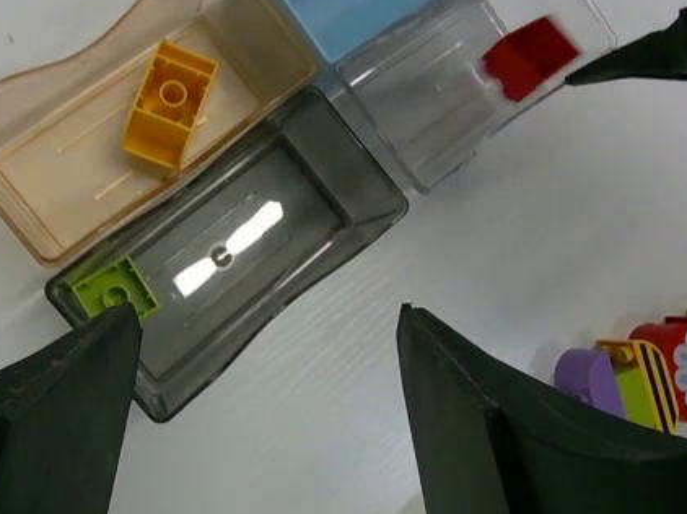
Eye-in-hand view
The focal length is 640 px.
With the camera turning rightward, would whatever is at the centre of the current view leave the shot earlier or later than the yellow lego located at x=178, y=82?
Answer:
Later.
If the gripper's shell got scuffed by the yellow lego located at x=178, y=82, which side, left or right in the camera's view, would the scuff least likely be on?
Answer:
Right.
